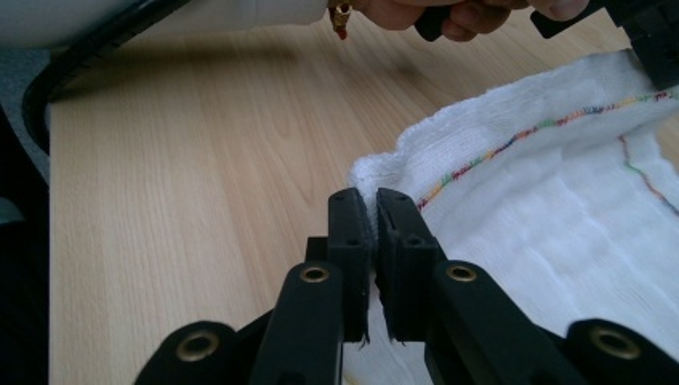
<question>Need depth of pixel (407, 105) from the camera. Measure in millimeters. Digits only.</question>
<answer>237</answer>
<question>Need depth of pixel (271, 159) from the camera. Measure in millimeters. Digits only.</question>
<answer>202</answer>
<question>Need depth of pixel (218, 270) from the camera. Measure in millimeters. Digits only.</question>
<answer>166</answer>
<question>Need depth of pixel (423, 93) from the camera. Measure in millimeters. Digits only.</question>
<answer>245</answer>
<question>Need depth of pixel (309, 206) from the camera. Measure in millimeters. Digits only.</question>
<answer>189</answer>
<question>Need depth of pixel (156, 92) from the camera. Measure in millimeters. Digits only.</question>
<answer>219</answer>
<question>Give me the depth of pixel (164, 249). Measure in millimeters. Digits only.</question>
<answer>168</answer>
